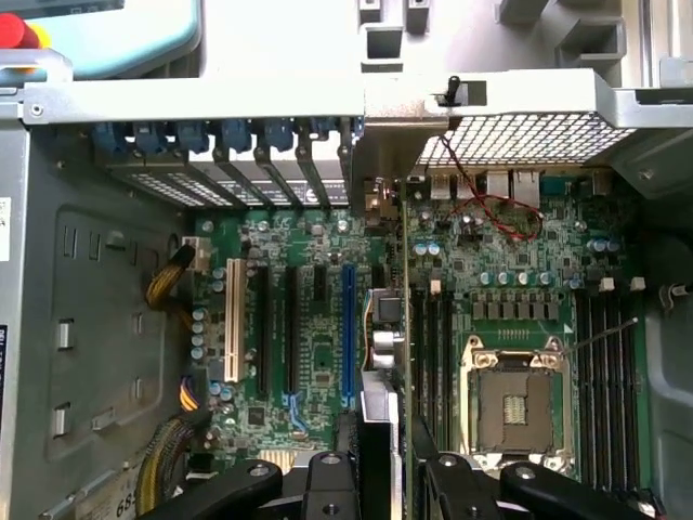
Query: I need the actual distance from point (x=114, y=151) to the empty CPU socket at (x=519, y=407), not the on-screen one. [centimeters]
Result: Estimated: 29.4 cm.
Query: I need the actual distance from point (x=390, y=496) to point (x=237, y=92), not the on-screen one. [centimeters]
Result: Estimated: 14.8 cm.
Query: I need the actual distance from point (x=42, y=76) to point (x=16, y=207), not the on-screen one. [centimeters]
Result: Estimated: 7.8 cm.
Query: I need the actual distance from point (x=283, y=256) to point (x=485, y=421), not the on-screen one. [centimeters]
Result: Estimated: 18.5 cm.
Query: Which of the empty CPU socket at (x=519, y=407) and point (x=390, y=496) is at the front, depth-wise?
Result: Pretty sure it's point (x=390, y=496).
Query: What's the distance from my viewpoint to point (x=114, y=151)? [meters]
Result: Maybe 0.203 m.
